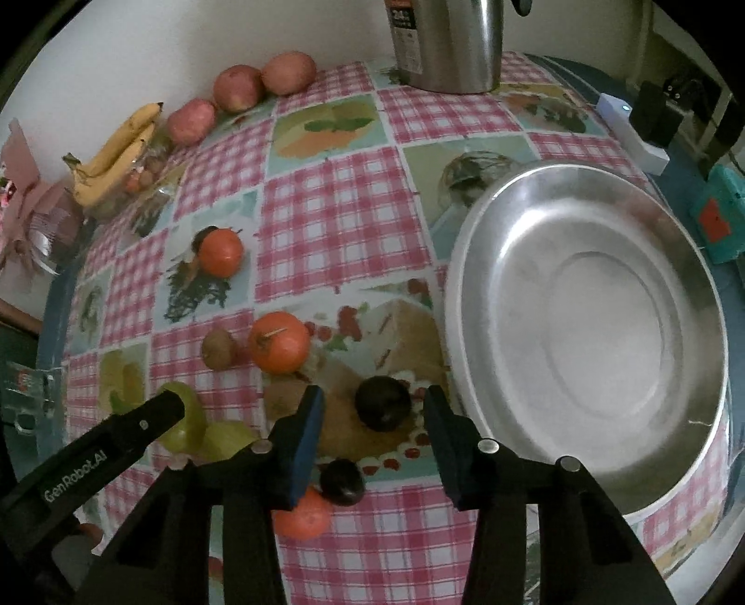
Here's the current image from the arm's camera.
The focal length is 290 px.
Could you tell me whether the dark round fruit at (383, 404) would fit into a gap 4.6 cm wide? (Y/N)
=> Y
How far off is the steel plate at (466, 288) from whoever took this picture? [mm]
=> I'd say 134 mm.
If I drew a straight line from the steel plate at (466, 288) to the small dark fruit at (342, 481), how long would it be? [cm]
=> Best guess: 11.4 cm.
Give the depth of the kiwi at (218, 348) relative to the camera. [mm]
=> The kiwi at (218, 348) sits about 161 mm away.
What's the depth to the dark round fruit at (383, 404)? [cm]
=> Approximately 13.4 cm.
